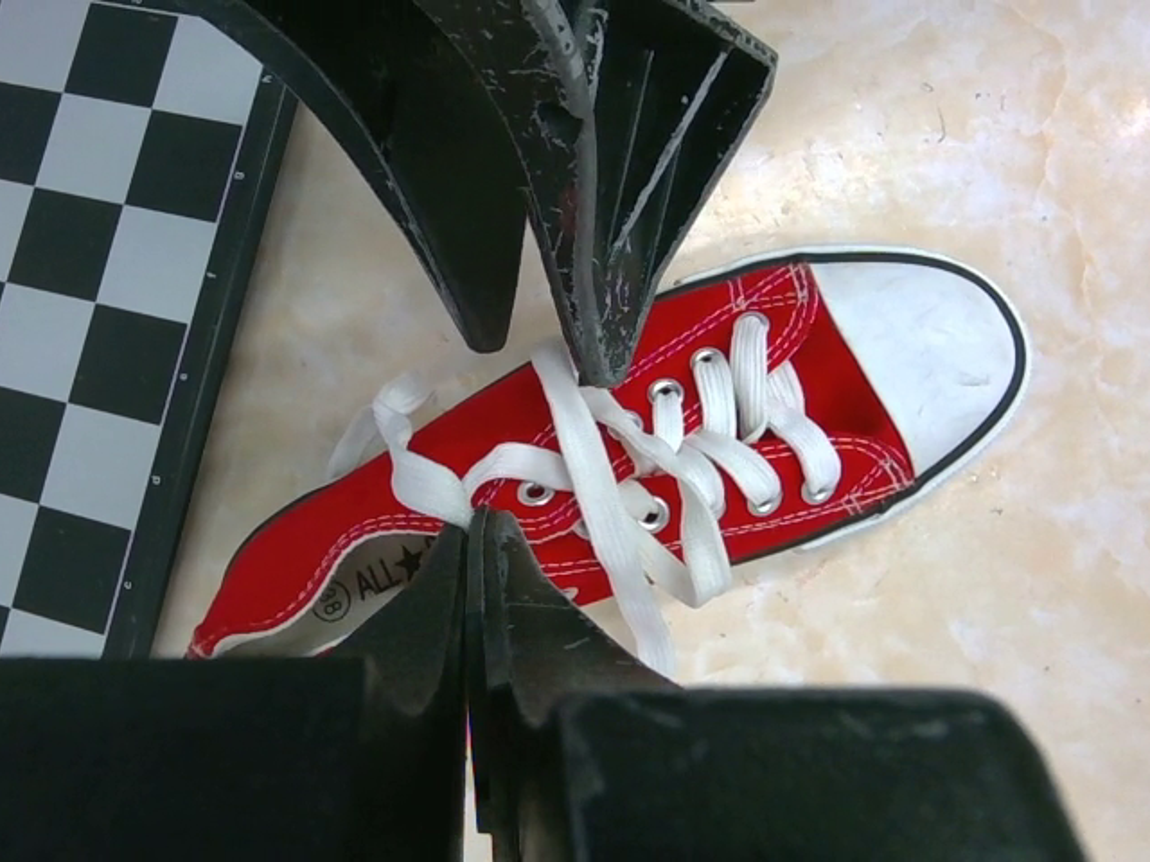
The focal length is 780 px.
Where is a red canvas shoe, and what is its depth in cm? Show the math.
Position in the image: (820, 387)
Endpoints: (195, 640), (1026, 356)
Size in the image = sqrt((1026 - 195)^2 + (640 - 356)^2) = 878 px
Actual size: about 23.4 cm
Distance from the camera = focal length * actual size / size in the image = 780 * 23.4 / 878 = 20.8 cm
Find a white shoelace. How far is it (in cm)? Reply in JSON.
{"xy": [751, 399], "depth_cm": 20.6}
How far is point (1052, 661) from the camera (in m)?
0.24
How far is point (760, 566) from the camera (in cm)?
25.0
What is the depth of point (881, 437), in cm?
20.6
